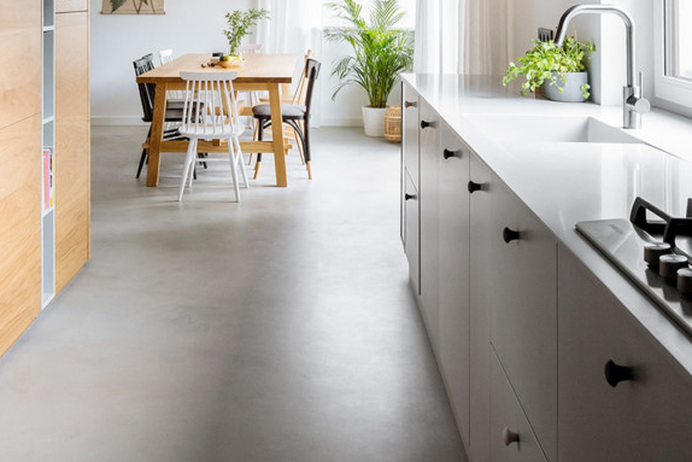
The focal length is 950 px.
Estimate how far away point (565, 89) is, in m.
3.115
